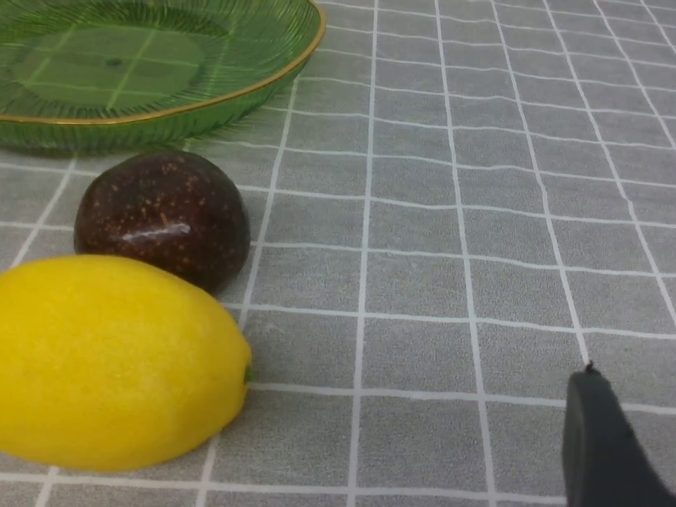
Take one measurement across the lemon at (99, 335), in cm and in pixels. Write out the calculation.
Physical size ≈ 6.6 cm
Edges: (99, 255), (99, 471)
Size in pixels = 471 - 255 = 216 px
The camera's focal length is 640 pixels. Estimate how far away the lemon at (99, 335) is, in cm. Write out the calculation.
Distance = focal length · physical size / size in pixels = 640 · 6.6 / 216 = 19.6 cm
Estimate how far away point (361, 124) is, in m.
0.381
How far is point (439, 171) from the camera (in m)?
0.356
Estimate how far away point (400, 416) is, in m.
0.242
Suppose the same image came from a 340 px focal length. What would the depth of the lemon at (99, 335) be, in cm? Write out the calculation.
Distance = focal length · physical size / size in pixels = 340 · 6.6 / 216 = 10.4 cm
